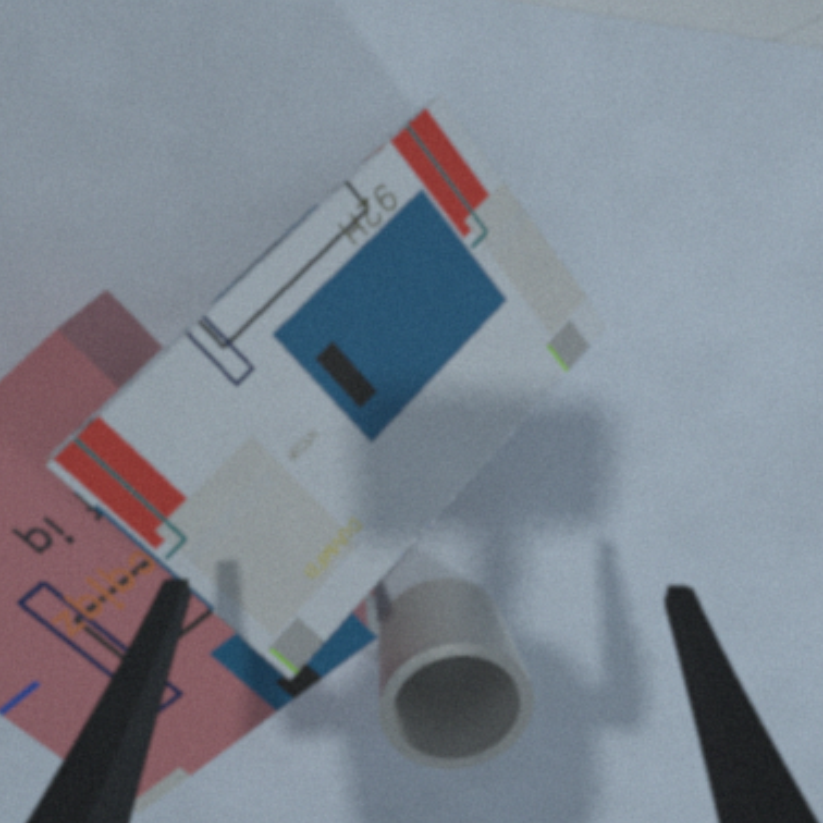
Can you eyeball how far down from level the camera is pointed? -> Roughly 70 deg.
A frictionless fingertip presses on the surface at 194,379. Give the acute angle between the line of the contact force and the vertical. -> Roughly 25 deg.
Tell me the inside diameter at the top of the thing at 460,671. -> Roughly 3.9 cm.
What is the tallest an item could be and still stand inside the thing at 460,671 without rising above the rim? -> Roughly 3.4 cm.
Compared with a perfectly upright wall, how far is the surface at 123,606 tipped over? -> Roughly 90 deg.
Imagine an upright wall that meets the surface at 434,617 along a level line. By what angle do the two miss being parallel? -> Roughly 3 deg.
